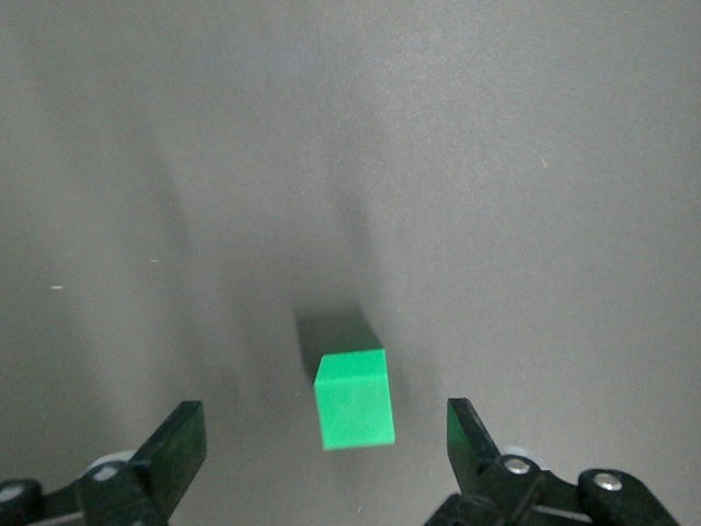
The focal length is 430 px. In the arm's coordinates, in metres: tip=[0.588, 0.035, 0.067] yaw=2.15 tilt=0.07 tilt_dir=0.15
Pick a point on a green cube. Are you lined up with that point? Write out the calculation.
Green cube: pixel (352, 384)
Going straight down, the gripper lands at: (334, 387)
Gap right in the image ≈ 0.008 m
Gap up in the image ≈ 0.002 m
Image right, in the arm's axes = (cos(yaw), sin(yaw)) = (cos(2.15), sin(2.15)) = (-0.547, 0.837)
Image up, in the arm's axes = (-sin(yaw), cos(yaw)) = (-0.837, -0.547)
Move = gap right * image right + gap up * image up = 0.008 * (-0.547, 0.837) + 0.002 * (-0.837, -0.547) = (-0.006, 0.006) m
Goal = tip + move = (0.588, 0.035) + (-0.006, 0.006) = (0.582, 0.041) m
Distance to move = sqrt((-0.006)^2 + 0.006^2) = 0.008 m
Lined up (within 0.02 m)? 0.008 < 0.02, so yes
